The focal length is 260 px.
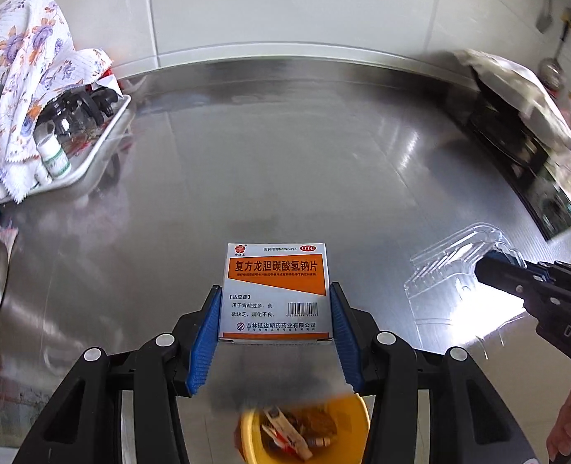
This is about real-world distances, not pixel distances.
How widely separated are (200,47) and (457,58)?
505 millimetres

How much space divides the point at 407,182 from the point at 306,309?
237 mm

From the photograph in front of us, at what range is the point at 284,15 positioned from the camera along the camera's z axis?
0.337 m

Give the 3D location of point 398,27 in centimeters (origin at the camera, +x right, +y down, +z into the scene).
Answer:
(24.3, -42.4, 36.3)

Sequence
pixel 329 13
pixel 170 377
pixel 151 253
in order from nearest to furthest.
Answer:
1. pixel 170 377
2. pixel 151 253
3. pixel 329 13

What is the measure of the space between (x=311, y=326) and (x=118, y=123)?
0.429m

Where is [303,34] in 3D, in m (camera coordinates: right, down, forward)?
(0.039, -0.370, 0.374)

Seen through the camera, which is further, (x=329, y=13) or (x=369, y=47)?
(x=369, y=47)

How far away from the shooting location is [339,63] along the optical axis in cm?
42.5

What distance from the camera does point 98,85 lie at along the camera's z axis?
305 millimetres

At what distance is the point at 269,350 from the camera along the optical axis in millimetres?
162

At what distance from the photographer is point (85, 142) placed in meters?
0.290

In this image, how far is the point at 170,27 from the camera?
308 mm

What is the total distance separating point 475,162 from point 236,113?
0.399m

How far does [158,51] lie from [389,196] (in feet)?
1.511

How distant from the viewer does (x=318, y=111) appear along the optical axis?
0.360 meters

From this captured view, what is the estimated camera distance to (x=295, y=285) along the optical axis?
0.367 ft

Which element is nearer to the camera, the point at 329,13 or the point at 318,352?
the point at 318,352

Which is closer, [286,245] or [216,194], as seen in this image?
[286,245]

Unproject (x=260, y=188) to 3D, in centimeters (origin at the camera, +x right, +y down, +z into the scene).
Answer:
(-2.5, -4.4, 25.2)

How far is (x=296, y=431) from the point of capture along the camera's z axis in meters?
0.436

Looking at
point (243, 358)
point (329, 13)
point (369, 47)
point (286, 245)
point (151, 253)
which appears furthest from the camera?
point (369, 47)

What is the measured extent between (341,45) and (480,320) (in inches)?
20.09
